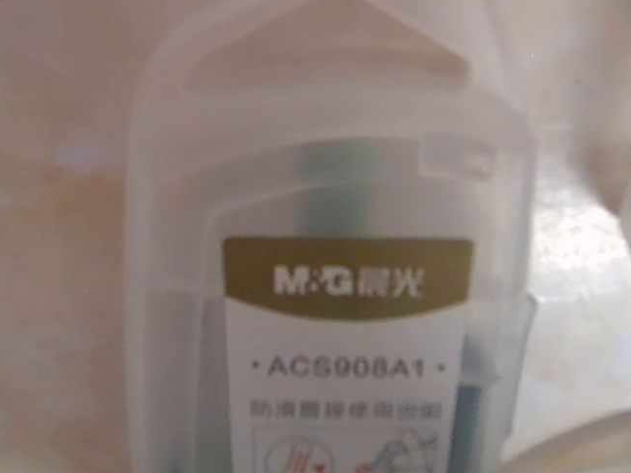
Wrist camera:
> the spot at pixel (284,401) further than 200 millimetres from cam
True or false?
false
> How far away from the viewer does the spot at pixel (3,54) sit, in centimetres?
roughly 7.3 centimetres
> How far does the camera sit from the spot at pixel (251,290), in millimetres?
roughly 65 millimetres
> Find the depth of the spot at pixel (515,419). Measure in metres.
roughly 0.097 metres
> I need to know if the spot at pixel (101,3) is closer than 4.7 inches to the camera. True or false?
true
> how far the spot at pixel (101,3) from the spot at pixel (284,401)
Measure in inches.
roughly 1.8 inches
